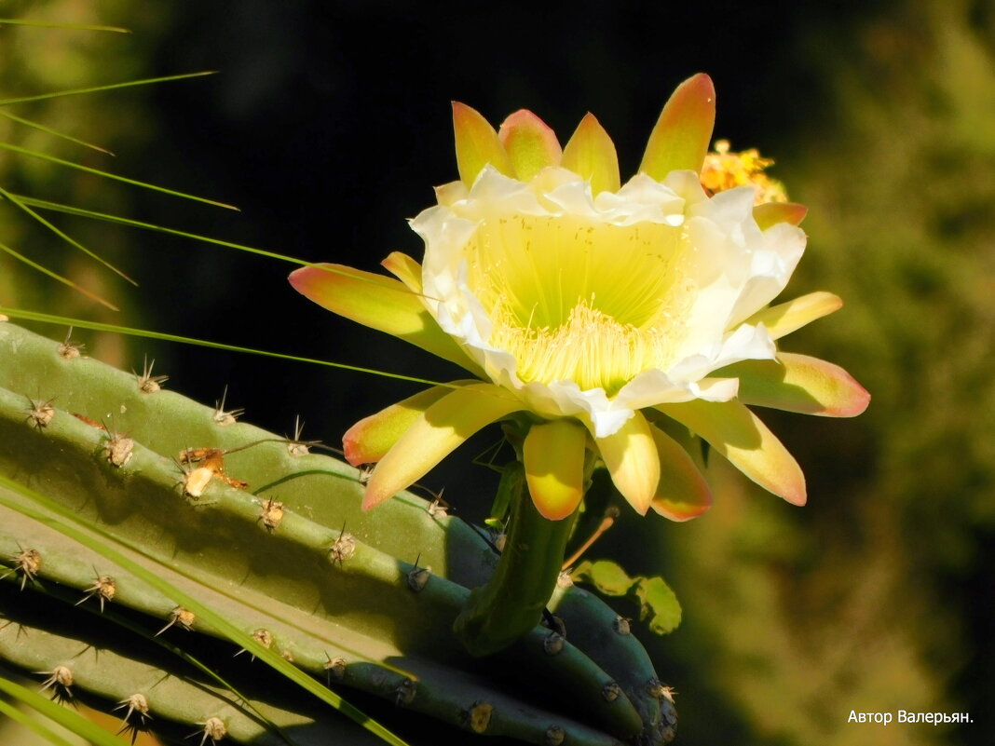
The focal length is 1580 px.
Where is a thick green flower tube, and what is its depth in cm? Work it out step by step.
Pixel: (516, 575)
Edge pixels: (484, 655), (523, 467)
Apparent size = sqrt((523 - 484)**2 + (655 - 467)**2) = 192 px
Real size ~ 4.8 cm
Depth = focal length * real size / apparent size = 1580 * 4.8 / 192 = 39.5 cm
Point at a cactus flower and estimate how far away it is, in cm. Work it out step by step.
Pixel: (593, 313)
Edge pixels: (294, 286), (867, 397)
Apparent size = sqrt((867 - 294)**2 + (397 - 286)**2) = 584 px
Real size ~ 14.0 cm
Depth = focal length * real size / apparent size = 1580 * 14.0 / 584 = 37.9 cm
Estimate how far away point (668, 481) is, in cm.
37.1
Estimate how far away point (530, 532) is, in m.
0.389
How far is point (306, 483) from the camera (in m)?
0.458
